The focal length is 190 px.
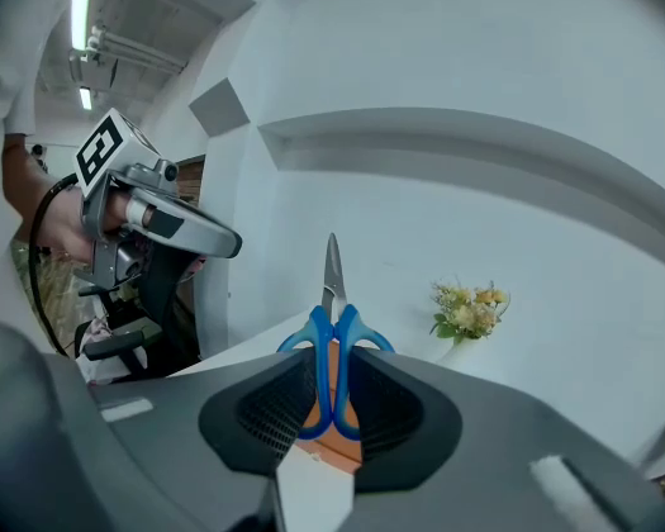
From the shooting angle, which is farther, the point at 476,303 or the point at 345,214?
the point at 345,214

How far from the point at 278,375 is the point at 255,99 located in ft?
3.020

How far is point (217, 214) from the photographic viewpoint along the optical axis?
30.46 inches

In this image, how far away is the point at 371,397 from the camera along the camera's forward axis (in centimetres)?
8.7

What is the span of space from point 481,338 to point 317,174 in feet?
2.477

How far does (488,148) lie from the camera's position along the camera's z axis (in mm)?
410

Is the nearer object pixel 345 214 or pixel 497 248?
pixel 497 248

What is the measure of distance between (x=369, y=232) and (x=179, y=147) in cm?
172.2

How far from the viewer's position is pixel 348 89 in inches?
17.22

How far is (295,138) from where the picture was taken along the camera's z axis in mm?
739

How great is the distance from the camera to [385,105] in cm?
40.0

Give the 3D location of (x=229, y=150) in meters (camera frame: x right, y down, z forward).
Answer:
(-0.453, -0.503, 0.699)

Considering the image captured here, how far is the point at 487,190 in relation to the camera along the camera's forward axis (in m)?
0.438

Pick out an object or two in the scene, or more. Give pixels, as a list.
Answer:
- scissors (332, 338)

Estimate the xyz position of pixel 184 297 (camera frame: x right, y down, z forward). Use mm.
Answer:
(-1466, 319, 1622)

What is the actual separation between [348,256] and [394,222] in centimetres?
20.4

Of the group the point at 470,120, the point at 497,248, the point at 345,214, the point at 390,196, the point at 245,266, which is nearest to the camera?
the point at 470,120

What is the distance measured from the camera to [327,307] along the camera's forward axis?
0.434 feet
